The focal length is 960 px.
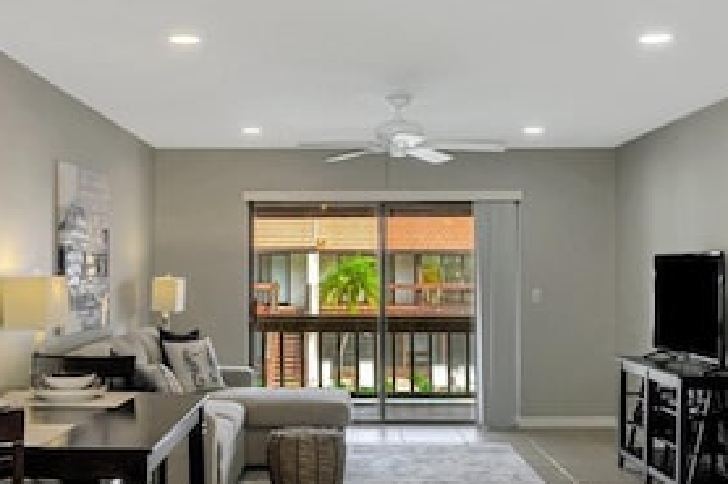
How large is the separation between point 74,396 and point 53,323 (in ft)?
2.47

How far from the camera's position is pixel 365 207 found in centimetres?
874

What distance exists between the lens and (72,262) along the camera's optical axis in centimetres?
572

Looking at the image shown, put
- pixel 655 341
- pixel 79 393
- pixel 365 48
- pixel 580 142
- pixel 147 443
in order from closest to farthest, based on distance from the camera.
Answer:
pixel 147 443 < pixel 79 393 < pixel 365 48 < pixel 655 341 < pixel 580 142

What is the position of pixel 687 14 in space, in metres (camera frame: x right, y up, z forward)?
(1.34, 0.95, 4.09)

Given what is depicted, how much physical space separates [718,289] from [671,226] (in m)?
1.50

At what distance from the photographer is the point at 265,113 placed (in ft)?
21.4

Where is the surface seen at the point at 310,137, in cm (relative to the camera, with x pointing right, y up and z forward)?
(-43, 83, 768)

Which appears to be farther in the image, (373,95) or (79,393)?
(373,95)

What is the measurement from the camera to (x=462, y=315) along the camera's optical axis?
879cm

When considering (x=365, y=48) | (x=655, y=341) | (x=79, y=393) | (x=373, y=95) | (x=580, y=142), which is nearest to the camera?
(x=79, y=393)

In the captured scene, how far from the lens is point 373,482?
621 centimetres

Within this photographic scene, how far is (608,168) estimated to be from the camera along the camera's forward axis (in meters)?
8.68

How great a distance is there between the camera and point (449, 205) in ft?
28.6

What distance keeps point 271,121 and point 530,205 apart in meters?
2.83

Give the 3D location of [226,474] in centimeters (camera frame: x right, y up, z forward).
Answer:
(-79, -134, 546)

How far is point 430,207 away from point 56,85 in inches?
160

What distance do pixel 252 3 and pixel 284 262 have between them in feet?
16.6

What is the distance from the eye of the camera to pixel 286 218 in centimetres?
876

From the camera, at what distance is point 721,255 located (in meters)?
5.82

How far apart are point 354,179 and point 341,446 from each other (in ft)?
11.4

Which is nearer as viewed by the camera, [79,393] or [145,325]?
[79,393]

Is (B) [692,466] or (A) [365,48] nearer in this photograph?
(A) [365,48]
